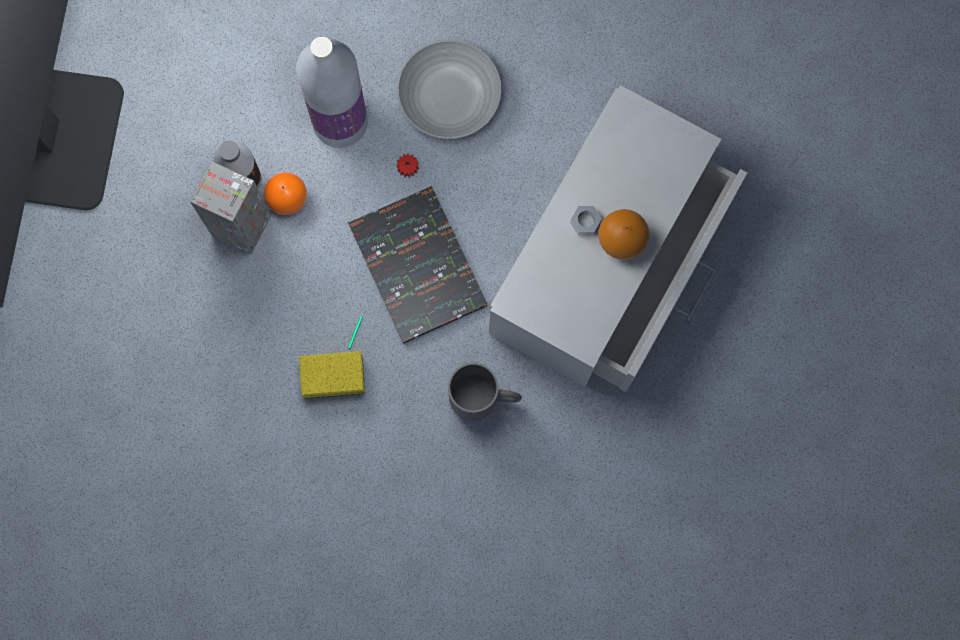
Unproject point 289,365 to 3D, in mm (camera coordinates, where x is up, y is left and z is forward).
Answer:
(-70, 293, 2329)

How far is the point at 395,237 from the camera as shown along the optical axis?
2358mm

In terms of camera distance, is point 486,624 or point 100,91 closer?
point 486,624

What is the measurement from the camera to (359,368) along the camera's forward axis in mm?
2296

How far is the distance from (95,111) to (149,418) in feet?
1.64

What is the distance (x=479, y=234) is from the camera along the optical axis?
93.47 inches

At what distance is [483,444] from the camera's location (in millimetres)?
2306

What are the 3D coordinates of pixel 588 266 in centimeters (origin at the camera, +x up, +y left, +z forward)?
(7.7, -15.7, 219.3)

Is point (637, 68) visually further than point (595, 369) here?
Yes

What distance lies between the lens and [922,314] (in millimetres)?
2353

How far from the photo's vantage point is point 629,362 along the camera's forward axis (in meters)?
2.21

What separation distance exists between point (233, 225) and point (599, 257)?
0.53 meters

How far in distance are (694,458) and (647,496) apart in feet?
0.30

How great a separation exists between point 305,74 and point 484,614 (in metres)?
0.83

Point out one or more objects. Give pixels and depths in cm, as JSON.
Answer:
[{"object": "bowl", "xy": [449, 89], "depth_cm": 241.9}, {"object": "book", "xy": [417, 264], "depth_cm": 234.9}]

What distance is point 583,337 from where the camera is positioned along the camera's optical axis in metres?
2.17

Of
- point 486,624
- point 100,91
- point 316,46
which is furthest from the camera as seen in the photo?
point 100,91

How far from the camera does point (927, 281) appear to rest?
2.36m
